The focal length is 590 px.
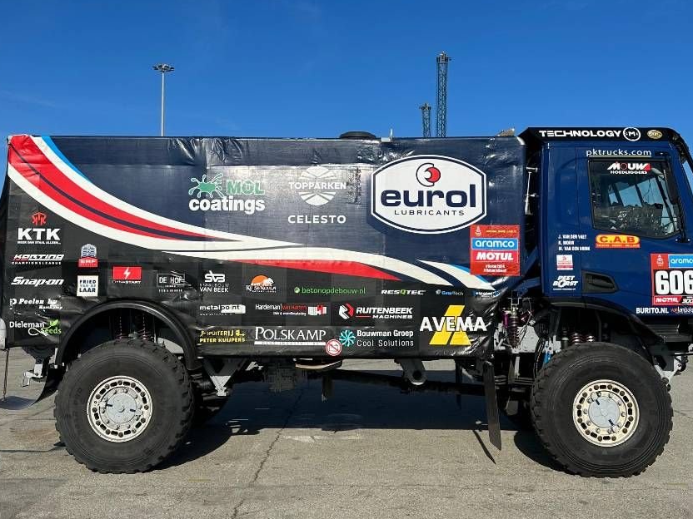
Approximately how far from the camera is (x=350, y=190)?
562 centimetres

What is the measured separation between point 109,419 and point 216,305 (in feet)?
4.54

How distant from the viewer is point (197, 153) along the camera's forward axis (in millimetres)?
5649

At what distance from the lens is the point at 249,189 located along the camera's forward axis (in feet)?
18.5

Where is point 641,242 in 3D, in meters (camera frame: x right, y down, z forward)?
(2.74, -0.16, 5.47)

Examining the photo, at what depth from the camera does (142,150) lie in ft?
18.5

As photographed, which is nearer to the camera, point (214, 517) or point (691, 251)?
point (214, 517)

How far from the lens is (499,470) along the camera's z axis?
5.49 meters

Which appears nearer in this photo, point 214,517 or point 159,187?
point 214,517

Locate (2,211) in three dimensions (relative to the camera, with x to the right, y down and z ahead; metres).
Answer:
(-3.46, -0.48, 5.94)

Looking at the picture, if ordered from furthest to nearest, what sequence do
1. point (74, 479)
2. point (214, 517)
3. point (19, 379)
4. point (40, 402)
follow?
point (19, 379) → point (40, 402) → point (74, 479) → point (214, 517)

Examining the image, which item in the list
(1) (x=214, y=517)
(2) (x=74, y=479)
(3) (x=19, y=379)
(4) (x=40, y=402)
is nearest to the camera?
(1) (x=214, y=517)

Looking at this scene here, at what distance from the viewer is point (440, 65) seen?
72.2 m

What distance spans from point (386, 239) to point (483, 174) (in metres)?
1.12

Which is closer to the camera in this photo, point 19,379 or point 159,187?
point 159,187

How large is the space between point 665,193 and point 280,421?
5.02 meters

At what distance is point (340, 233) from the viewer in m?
5.59

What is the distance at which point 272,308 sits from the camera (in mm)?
5572

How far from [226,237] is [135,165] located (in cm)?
113

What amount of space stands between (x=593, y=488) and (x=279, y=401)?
4719mm

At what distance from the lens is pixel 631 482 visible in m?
5.18

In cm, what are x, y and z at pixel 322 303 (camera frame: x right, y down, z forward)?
(-22, 41, 556)

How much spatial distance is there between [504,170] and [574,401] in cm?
222
